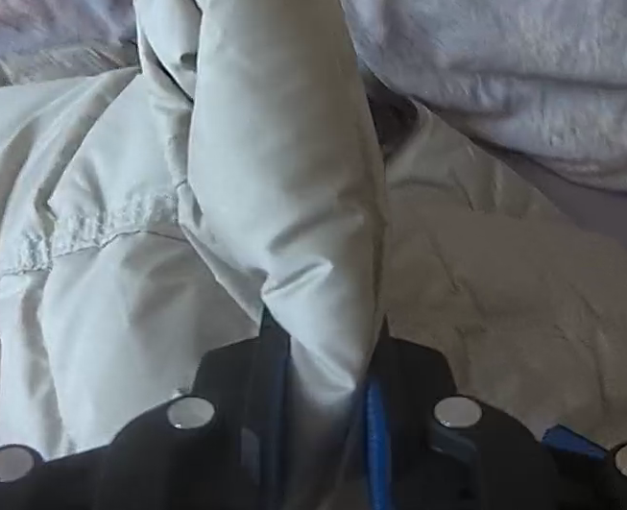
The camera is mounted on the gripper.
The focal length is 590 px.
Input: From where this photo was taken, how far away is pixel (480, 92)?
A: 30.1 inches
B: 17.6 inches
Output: B: 17.6 inches
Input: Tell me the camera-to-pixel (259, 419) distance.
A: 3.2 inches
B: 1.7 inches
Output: A: 3.2 inches
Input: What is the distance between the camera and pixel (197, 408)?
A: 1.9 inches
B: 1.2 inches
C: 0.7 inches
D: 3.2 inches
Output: D: 3.2 inches
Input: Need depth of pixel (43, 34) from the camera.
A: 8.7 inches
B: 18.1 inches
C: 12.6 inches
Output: C: 12.6 inches
